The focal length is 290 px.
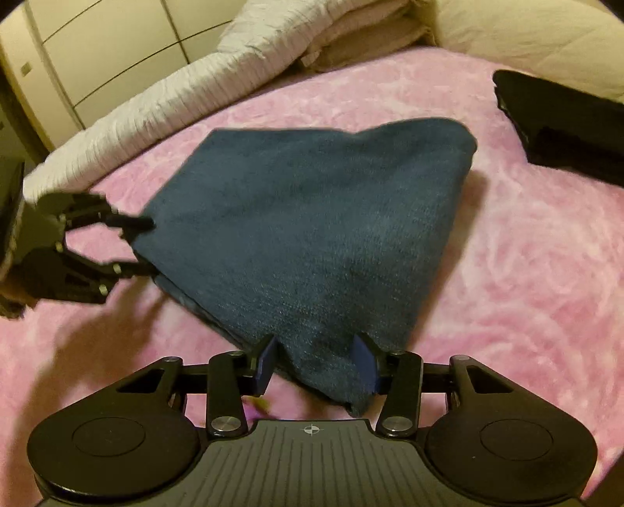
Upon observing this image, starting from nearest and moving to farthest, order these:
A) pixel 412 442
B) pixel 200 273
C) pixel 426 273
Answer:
pixel 412 442, pixel 426 273, pixel 200 273

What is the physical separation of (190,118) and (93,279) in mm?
549

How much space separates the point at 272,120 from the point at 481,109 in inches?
12.33

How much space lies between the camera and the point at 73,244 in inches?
14.41

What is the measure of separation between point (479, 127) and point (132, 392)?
1.286 ft

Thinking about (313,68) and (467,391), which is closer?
(467,391)

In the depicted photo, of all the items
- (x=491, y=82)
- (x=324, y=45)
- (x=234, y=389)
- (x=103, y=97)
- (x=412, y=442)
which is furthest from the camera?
(x=103, y=97)

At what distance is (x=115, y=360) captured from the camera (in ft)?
0.655

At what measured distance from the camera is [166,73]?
1.525 meters

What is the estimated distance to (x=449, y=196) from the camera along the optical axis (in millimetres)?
155

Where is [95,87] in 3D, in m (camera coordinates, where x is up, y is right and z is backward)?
(1.268, -1.450, -1.343)

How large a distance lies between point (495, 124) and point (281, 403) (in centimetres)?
38.2

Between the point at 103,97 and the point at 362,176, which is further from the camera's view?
the point at 103,97

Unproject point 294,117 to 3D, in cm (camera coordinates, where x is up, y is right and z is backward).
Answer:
(22.6, -1.2, -39.6)

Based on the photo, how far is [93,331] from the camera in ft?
0.743

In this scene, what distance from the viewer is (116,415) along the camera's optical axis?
5.1 cm

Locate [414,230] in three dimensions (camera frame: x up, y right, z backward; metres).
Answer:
(0.020, 0.059, -0.145)

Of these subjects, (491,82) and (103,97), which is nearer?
(491,82)

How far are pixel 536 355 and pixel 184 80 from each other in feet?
2.495

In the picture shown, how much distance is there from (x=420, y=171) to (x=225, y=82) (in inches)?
22.69

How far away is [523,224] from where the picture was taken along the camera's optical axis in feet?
0.582

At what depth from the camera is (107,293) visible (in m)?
0.190

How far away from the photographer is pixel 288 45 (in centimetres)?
51.1
